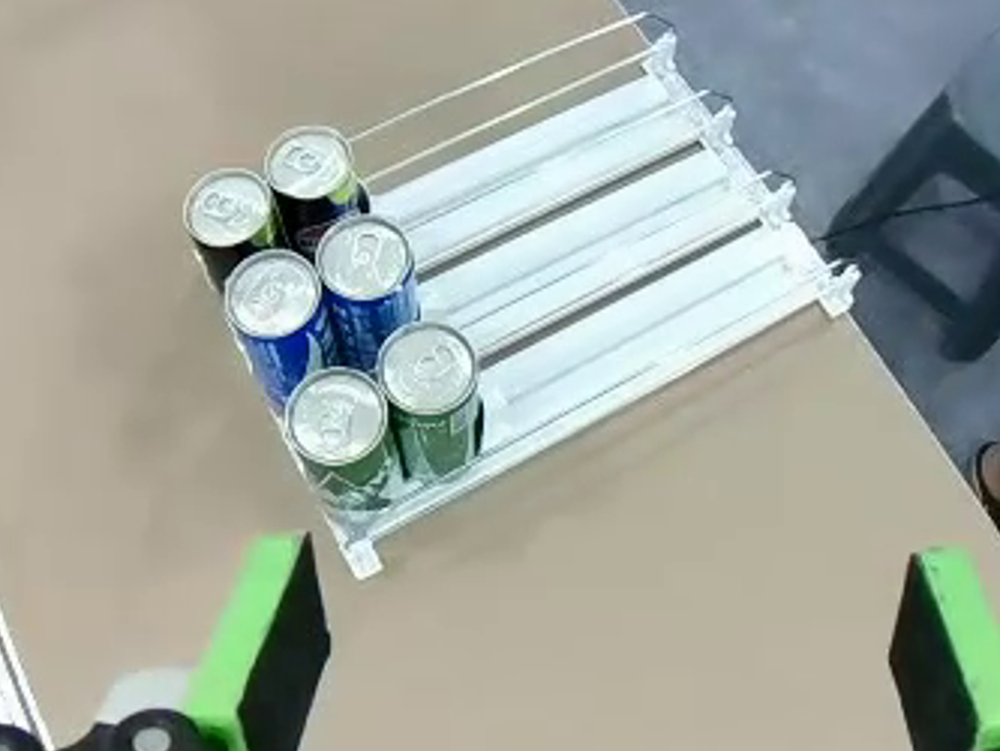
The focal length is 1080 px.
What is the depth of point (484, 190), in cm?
75.4
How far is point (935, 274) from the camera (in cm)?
173.8
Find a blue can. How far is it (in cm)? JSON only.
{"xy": [364, 256], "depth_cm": 56.9}
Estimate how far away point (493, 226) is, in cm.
74.1
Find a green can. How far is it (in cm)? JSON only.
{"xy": [430, 373], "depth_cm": 54.4}
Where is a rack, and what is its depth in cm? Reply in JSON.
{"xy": [605, 247], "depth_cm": 74.0}
